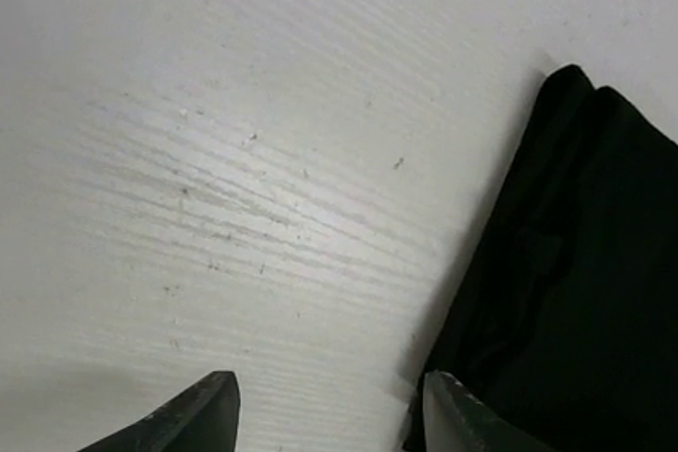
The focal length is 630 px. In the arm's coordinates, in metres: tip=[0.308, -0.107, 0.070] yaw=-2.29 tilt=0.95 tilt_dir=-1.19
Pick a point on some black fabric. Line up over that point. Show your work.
Black fabric: at (627, 309)
Where the gripper would land: (232, 359)
Gap right in the picture ~ 0.186 m
Gap up in the picture ~ 0.010 m
Picture right, in the arm's axes = (cos(yaw), sin(yaw)) = (cos(-2.29), sin(-2.29)) = (-0.659, -0.752)
Picture up, in the arm's axes = (-sin(yaw), cos(yaw)) = (0.752, -0.659)
Move = gap right * picture right + gap up * picture up = 0.186 * (-0.659, -0.752) + 0.010 * (0.752, -0.659) = (-0.115, -0.146) m
Goal = tip + move = (0.308, -0.107) + (-0.115, -0.146) = (0.193, -0.253) m
Distance to move = sqrt((-0.115)**2 + (-0.146)**2) = 0.186 m
Lined up before the move (within 0.02 m)? 0.186 >= 0.02, so no
